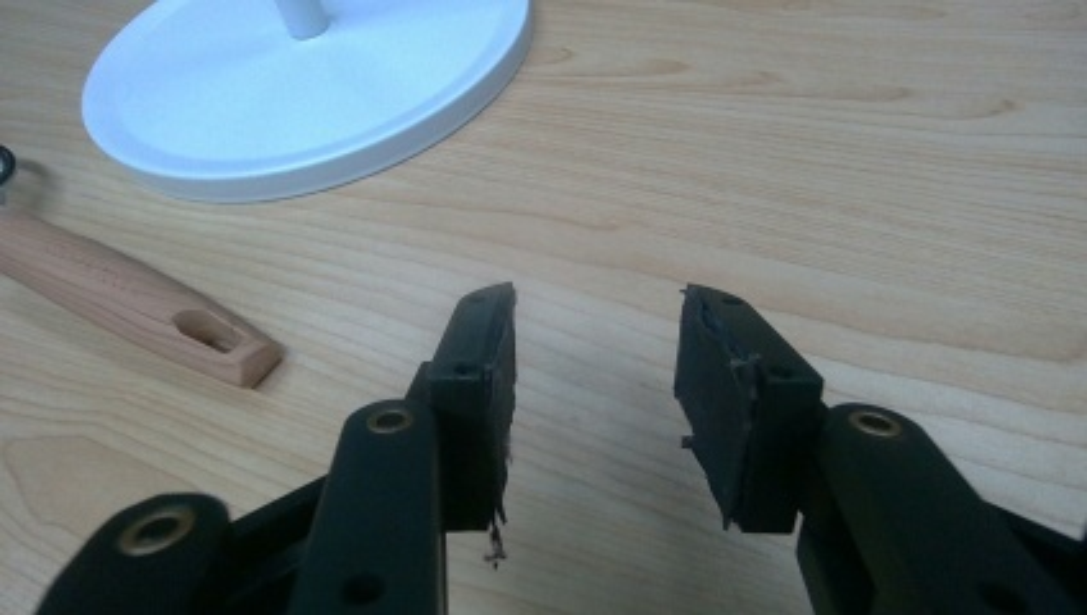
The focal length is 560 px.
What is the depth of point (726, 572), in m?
0.126
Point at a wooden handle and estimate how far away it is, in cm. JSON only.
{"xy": [106, 288], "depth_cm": 17.1}
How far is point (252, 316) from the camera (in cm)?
18.2
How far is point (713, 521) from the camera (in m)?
0.132
